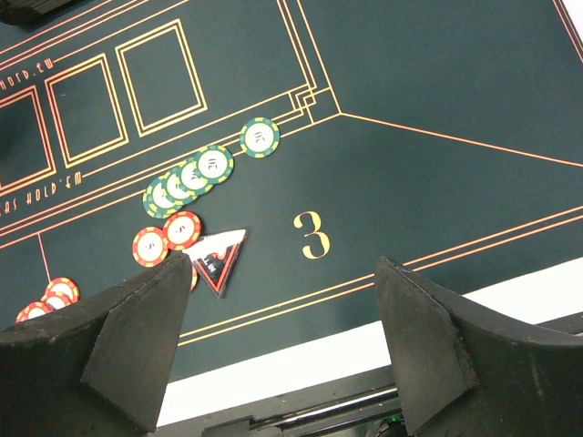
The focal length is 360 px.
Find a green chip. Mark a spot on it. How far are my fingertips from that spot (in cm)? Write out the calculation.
Where the fingertips would meet: pixel (282, 262), depth ≈ 14.9 cm
Green chip: pixel (260, 137), depth ≈ 34.7 cm
Forward = object depth - fingertip depth = 34.7 - 14.9 = 19.8 cm
Right of the fingertips ≈ -2.6 cm
Down from the fingertips ≈ -9.6 cm
Distance = √(forward² + right² + down²) = √(19.8² + (-2.6)² + (-9.6)²) = 22.2 cm
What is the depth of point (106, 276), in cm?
36.6
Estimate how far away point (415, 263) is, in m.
0.316
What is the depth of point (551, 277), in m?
0.297
